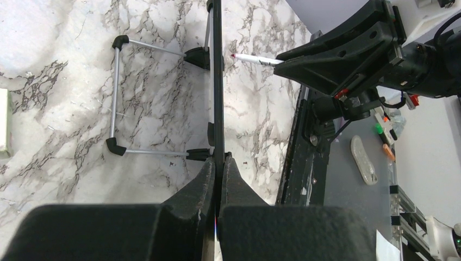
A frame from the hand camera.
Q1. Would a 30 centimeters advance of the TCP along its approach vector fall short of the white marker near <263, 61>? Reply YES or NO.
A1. NO

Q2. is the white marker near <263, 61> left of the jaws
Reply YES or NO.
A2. NO

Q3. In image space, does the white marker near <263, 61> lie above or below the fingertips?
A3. above

